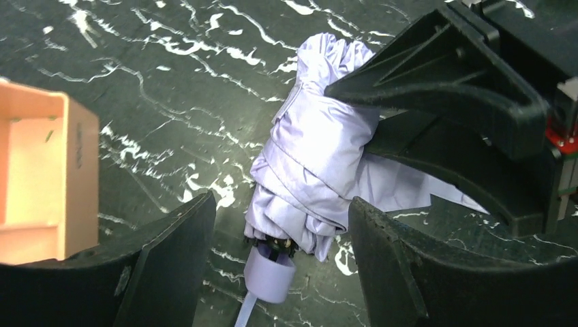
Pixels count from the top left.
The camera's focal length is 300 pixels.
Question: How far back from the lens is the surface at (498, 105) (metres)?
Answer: It's roughly 0.103 metres from the lens.

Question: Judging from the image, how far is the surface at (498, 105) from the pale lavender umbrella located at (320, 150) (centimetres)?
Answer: Approximately 9.5 centimetres.

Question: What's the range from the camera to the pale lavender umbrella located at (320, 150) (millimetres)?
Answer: It's about 180 millimetres away.

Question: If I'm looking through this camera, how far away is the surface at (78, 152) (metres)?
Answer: It's about 0.197 metres away.

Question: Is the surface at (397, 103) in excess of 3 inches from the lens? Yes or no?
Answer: Yes.

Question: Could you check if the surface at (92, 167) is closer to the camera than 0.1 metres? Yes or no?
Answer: No.

